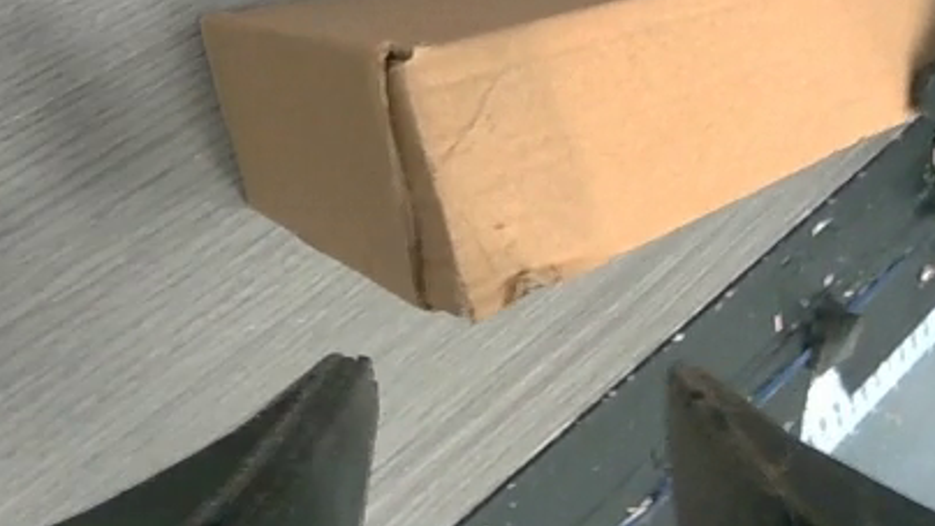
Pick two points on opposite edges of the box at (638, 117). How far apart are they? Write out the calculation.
Actual size ≈ 18.1 cm
Opposite edges: (244, 183), (918, 71)
Size in the image = √((918 - 244)² + (183 - 71)²) = 683 px
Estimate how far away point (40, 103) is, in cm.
20.5
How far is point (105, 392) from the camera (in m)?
0.231
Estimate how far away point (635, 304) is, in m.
0.340
